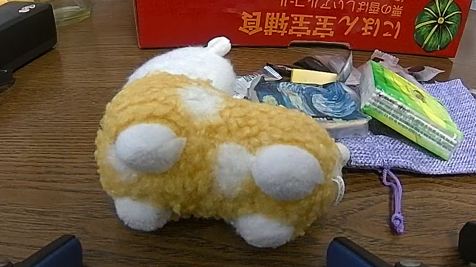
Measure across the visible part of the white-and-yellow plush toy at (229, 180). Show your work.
Actual size ≈ 9.0 cm
Endpoints: (125, 85), (292, 238)
Size in the image = √((292 − 125)² + (238 − 85)²) = 226 px
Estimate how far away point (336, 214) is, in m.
0.175
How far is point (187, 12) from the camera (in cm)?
28.6
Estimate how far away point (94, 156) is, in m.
0.207
